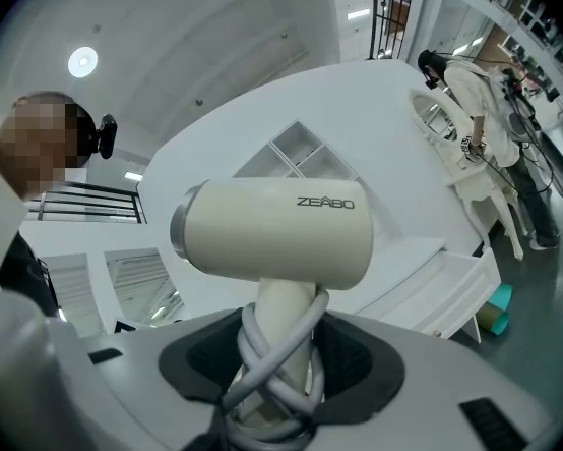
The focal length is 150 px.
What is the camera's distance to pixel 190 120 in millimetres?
3544

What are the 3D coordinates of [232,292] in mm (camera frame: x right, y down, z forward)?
(-504, 684, 1443)

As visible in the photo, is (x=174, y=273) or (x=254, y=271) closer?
(x=254, y=271)

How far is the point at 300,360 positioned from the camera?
0.076 meters

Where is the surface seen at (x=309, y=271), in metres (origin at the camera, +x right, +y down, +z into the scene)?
(0.016, 0.026, 0.086)

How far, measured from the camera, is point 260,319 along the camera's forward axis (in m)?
0.083

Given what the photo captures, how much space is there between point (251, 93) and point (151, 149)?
10.853ft

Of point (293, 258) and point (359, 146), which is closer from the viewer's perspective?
point (293, 258)

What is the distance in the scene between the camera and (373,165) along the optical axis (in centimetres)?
110.4

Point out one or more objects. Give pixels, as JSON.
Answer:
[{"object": "grey cord", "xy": [267, 380]}]

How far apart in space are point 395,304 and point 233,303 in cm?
142.3

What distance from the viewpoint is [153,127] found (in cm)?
290.1

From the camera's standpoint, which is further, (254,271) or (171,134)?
(171,134)

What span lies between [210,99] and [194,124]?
291.9 centimetres

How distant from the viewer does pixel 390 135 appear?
1.064 metres

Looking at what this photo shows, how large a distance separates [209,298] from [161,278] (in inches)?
95.57

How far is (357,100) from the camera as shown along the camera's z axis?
1.152m

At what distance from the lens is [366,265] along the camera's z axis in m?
0.080
